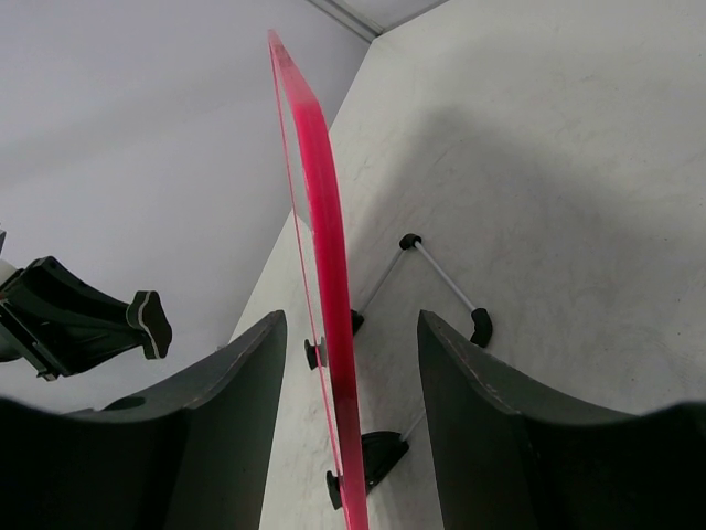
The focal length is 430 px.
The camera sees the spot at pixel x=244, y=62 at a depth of 30.8 inches.
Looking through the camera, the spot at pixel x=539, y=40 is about 13.8 inches away.
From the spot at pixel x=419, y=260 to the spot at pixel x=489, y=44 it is 9.0 inches.
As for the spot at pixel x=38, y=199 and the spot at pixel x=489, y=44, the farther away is the spot at pixel x=38, y=199.
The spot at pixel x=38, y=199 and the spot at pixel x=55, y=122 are 5.5 inches apart.
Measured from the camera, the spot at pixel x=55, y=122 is 28.6 inches away.
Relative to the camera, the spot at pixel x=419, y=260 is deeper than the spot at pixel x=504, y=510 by 12.3 inches.
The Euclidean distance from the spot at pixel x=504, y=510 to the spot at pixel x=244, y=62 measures 33.8 inches.
